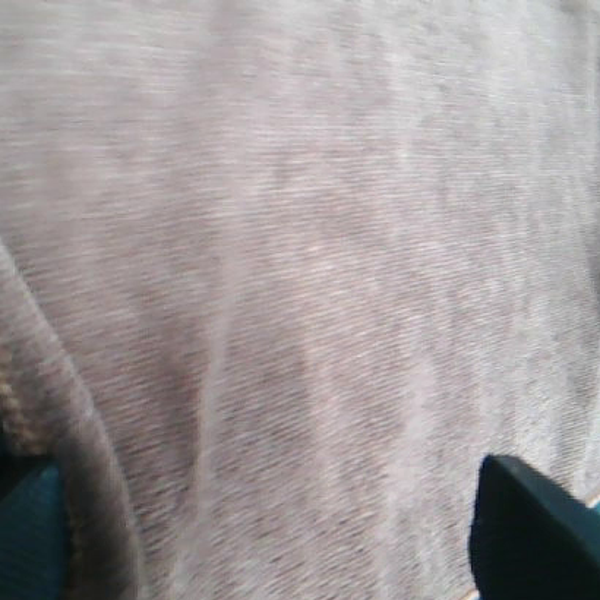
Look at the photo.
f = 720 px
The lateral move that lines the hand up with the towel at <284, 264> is 0.2 inches to the right.
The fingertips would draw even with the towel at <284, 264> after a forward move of 2.4 inches.
